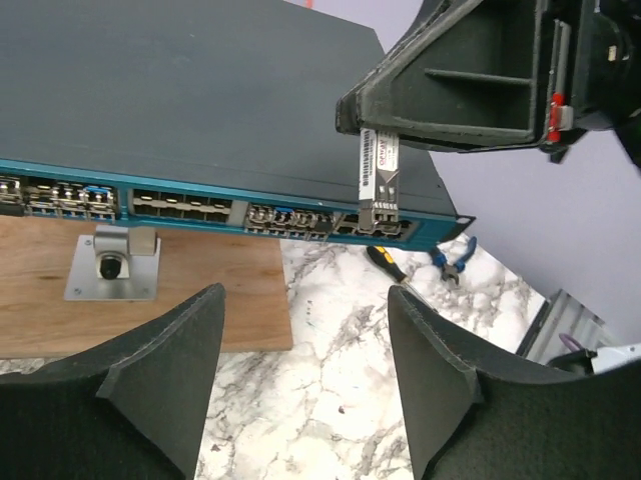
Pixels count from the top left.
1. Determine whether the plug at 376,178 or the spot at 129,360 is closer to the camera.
spot at 129,360
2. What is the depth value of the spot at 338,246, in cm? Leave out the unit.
65.5
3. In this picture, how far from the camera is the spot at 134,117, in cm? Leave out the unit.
24.4
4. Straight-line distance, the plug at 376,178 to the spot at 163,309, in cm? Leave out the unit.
41.2
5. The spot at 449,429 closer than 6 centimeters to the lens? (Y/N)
N.
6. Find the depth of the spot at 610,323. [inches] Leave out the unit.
28.0
